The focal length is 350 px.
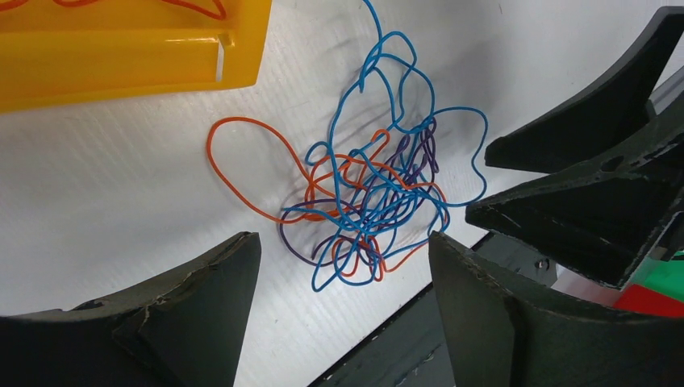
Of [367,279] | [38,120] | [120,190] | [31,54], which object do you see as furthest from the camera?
[367,279]

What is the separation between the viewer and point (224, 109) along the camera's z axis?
0.17 meters

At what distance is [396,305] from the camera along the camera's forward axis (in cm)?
27.0

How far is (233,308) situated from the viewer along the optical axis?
117mm

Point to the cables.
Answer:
[371, 193]

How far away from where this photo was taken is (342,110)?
20.1cm

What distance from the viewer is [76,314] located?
61 millimetres

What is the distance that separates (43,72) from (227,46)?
0.176ft

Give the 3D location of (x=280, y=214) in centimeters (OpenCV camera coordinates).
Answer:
(-3.8, 1.0, 19.9)

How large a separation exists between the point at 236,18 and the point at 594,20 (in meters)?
0.34

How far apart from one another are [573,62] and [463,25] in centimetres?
14.4

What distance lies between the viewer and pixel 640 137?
14.2 cm

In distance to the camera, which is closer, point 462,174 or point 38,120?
point 38,120

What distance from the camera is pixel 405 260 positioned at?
0.860 ft

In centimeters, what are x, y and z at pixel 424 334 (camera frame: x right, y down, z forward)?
(6.7, 11.8, 30.0)

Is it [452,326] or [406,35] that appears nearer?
[452,326]

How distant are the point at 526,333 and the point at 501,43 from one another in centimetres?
24.5

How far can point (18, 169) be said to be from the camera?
13.5 cm
